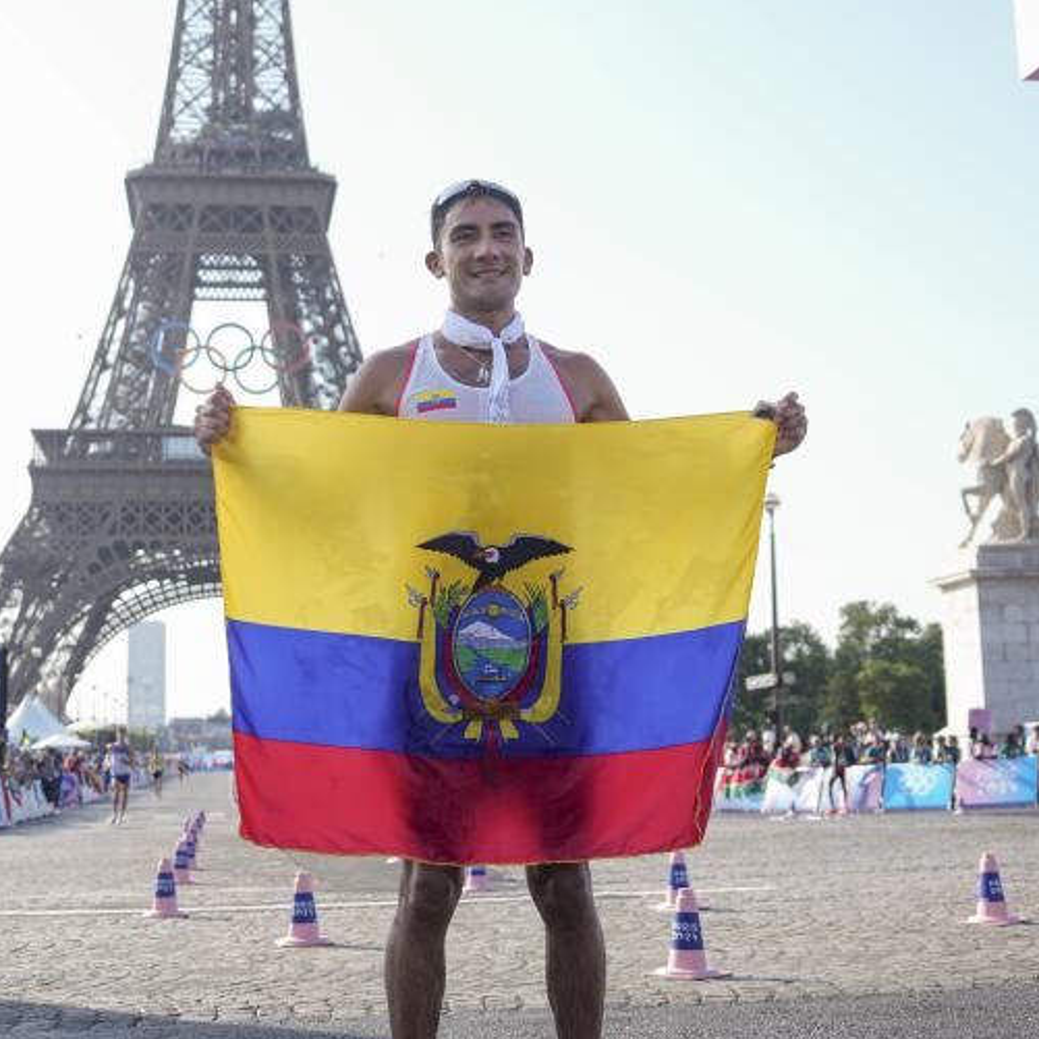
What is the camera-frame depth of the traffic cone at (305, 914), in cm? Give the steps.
Edges: (307, 873), (292, 947)
Actual span across the view ~ 36.7 cm
Apparent span = sqrt((307 - 292)**2 + (947 - 873)**2) = 76 px
Focal length ~ 1890 px
Depth = focal length * actual span / apparent span = 1890 * 36.7 / 76 = 912.7 cm
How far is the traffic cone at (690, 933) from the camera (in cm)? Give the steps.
Edges: (680, 888), (706, 980)
Actual span across the view ~ 37.1 cm
Apparent span = sqrt((706 - 680)**2 + (980 - 888)**2) = 96 px
Depth = focal length * actual span / apparent span = 1890 * 37.1 / 96 = 730.4 cm
